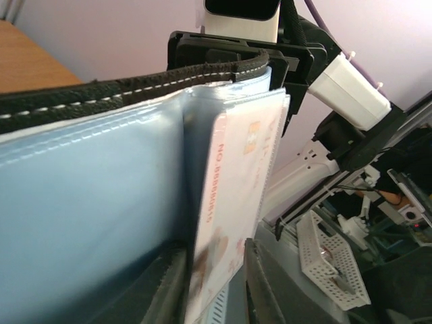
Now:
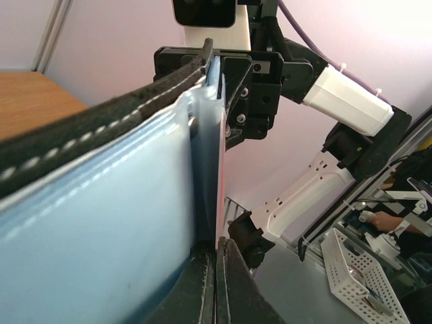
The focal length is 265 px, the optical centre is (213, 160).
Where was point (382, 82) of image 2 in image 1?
[377, 70]
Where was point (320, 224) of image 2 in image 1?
[299, 206]
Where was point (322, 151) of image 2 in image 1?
[312, 140]
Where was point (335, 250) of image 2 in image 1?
[309, 231]
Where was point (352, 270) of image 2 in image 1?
[323, 251]
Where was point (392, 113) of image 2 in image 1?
[389, 109]
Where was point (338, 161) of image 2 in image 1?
[328, 152]
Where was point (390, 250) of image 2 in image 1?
[359, 232]
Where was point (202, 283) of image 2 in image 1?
on the gripper
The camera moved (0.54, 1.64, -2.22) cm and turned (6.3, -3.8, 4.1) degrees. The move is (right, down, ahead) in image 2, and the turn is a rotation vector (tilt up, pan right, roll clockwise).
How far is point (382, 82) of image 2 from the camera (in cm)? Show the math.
Match in image 1: (377, 70)
Lens distortion: small
Without the rotation = (377, 70) rotated by (-6.3, 3.8, -4.1) degrees = (390, 86)
Shift in x = 390 - 382 = 8 px, too small to triangulate
Depth ≈ 67.9 cm
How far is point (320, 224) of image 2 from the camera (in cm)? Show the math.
Match in image 1: (299, 206)
Lens distortion: small
Without the rotation = (299, 206) rotated by (-6.3, 3.8, -4.1) degrees = (326, 231)
Shift in y = 231 - 224 = 7 px, too small to triangulate
Depth ≈ 81.6 cm
